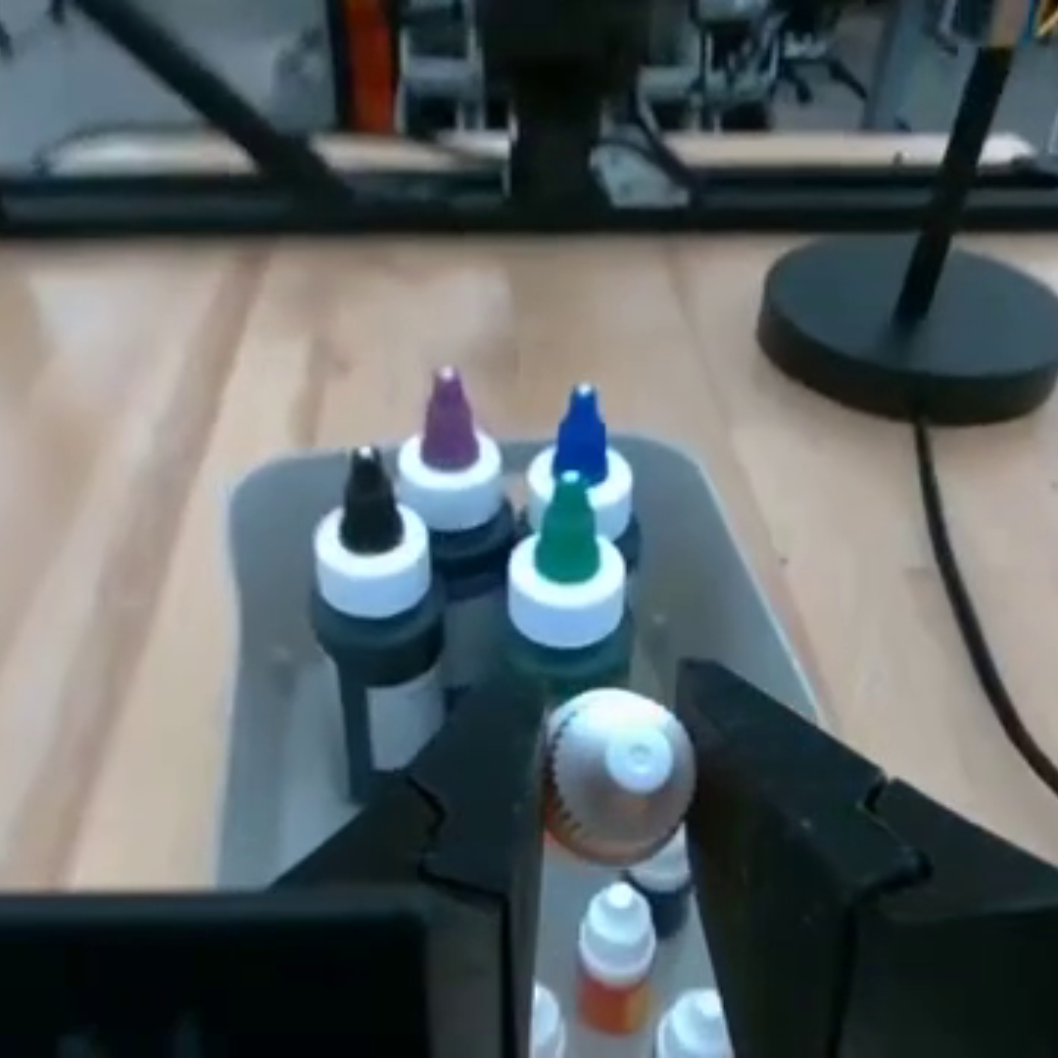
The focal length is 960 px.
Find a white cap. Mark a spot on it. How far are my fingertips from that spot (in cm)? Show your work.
Where the fingertips would meet: pixel (612, 696), depth: about 10.9 cm
White cap: pixel (618, 930), depth: about 21.5 cm
Ahead = object depth - fingertip depth = 21.5 - 10.9 = 10.6 cm
Right of the fingertips: about 1.2 cm
Down from the fingertips: about 7.1 cm
Distance = sqrt(ahead^2 + right^2 + down^2) = sqrt(10.6^2 + 1.2^2 + 7.1^2) = 12.8 cm
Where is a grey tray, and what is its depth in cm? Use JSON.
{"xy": [703, 612], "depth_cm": 26.9}
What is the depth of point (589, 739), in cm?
8.9
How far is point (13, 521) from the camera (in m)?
0.382
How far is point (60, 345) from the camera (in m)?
0.486
